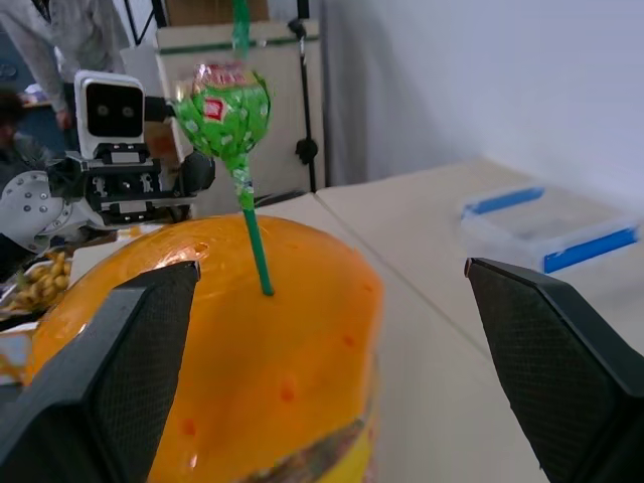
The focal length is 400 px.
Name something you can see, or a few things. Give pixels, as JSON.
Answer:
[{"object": "person", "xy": [60, 41]}]

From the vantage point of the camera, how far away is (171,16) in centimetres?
94.1

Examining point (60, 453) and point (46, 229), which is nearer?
point (60, 453)

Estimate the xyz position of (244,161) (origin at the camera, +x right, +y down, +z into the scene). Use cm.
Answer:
(-2.4, -2.7, 13.4)

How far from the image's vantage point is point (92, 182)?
10.92 inches

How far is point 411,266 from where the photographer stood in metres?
0.543

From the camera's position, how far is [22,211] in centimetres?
32.5

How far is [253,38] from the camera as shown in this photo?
0.947m

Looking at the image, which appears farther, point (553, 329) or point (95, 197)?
point (95, 197)

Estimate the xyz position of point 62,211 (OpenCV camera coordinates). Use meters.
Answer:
(-0.203, -0.023, 0.315)

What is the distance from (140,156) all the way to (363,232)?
406 mm

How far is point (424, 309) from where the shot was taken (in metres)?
0.456

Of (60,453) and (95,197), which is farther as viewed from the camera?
(95,197)

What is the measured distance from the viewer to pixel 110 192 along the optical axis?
0.283 m

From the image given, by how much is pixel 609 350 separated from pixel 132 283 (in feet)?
0.286

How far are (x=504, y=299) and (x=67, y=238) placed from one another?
0.363 meters

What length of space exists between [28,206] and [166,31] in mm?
767

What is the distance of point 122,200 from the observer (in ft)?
0.937
